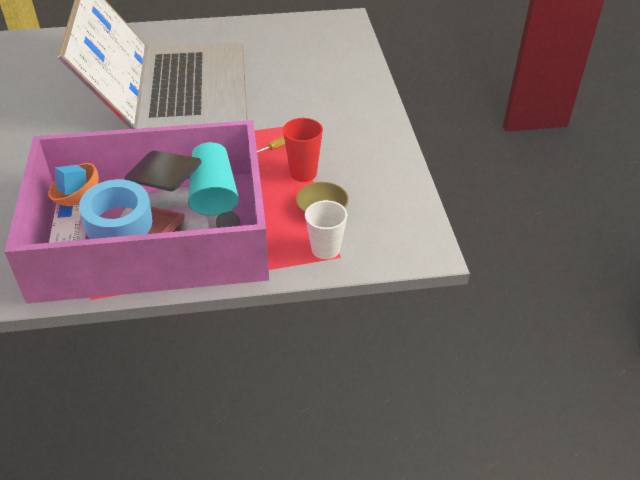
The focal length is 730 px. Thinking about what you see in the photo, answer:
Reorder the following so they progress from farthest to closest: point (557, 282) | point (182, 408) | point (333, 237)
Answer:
point (557, 282), point (182, 408), point (333, 237)

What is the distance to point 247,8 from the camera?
3934 mm

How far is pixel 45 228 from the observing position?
1311mm

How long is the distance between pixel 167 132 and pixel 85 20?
1.305 ft

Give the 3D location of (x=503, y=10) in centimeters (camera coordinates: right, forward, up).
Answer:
(98.6, 392.9, 123.3)

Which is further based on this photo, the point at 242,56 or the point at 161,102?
the point at 242,56

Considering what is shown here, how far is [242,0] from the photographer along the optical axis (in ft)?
13.127

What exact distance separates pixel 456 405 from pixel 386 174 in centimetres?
97.7

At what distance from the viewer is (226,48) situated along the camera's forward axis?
5.806 feet

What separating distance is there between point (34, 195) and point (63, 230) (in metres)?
0.078

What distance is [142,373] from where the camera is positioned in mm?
2230

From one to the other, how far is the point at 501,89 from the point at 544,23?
59.9cm

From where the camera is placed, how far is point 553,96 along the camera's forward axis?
3.035m

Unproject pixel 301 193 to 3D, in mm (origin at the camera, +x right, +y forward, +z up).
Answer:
(-35, 1370, 87)

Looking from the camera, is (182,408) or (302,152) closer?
(302,152)

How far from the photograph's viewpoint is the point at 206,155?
4.067ft

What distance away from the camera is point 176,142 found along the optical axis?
136.6cm
